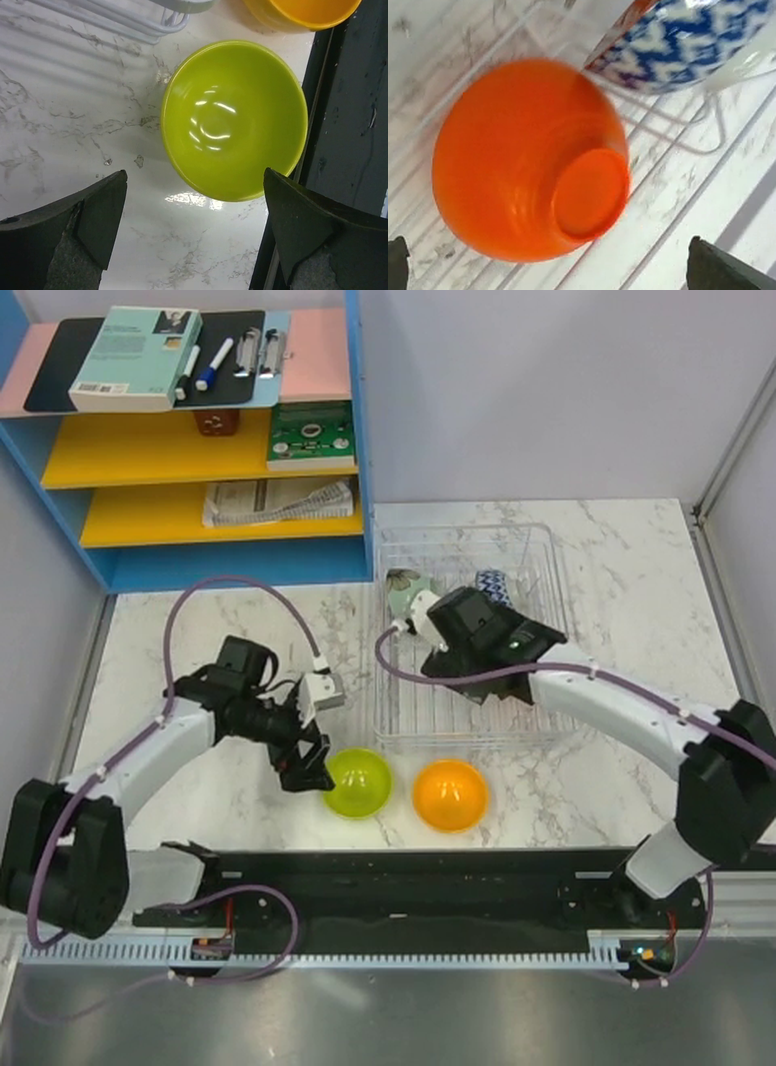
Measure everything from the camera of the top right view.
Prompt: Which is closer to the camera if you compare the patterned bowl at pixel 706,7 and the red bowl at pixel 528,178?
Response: the patterned bowl

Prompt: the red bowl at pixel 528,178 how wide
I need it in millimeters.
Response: 93 millimeters

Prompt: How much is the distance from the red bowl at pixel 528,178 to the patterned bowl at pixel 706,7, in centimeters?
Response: 10.0 centimeters

